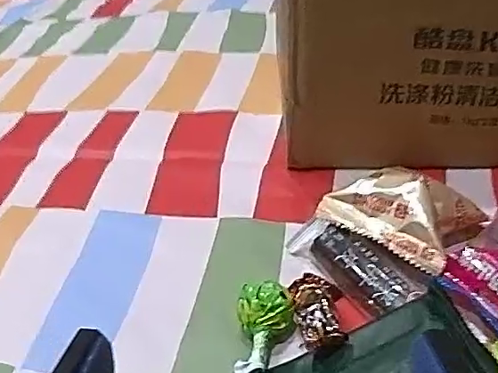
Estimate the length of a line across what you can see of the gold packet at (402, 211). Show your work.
Actual size ≈ 3.9 cm
Endpoints: (385, 246), (421, 174)
Size in pixels = √((421 − 385)² + (246 − 174)²) = 80 px
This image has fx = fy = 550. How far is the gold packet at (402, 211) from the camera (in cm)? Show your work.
Distance = focal length × actual size / size in pixels = 550 × 3.9 / 80 = 26.8 cm
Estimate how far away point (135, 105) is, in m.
0.409
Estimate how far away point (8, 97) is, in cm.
43.5
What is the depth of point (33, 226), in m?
0.300
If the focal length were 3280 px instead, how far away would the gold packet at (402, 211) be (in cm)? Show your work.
Distance = focal length × actual size / size in pixels = 3280 × 3.9 / 80 = 159.9 cm
